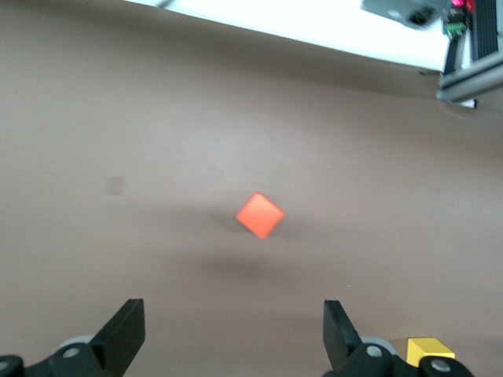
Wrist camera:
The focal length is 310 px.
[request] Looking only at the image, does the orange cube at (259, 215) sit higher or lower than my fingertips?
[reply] Higher.
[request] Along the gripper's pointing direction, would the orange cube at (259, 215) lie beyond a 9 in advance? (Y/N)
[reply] Y.
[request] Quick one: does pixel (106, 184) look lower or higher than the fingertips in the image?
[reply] Higher.
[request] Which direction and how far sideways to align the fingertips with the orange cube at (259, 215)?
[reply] 2 cm to the right.
